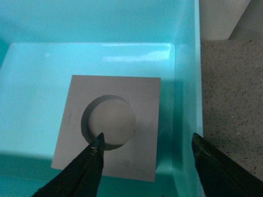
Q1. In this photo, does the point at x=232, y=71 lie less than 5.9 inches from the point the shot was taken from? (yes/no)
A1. no

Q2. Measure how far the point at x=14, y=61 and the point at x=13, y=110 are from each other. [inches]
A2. A string stretched from the point at x=14, y=61 to the point at x=13, y=110 would measure 3.6 inches.

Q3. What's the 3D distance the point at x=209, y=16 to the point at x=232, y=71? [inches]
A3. As the crow flies, the point at x=209, y=16 to the point at x=232, y=71 is 3.3 inches.

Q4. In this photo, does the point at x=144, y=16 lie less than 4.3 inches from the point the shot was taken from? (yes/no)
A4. no

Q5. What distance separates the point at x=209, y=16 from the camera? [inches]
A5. The scene depth at the point at x=209, y=16 is 8.5 inches.

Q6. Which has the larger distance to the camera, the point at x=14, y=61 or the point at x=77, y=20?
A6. Of the point at x=14, y=61 and the point at x=77, y=20, the more distant from the viewpoint is the point at x=14, y=61.

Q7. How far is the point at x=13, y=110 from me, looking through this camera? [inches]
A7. The point at x=13, y=110 is at a depth of 10.1 inches.

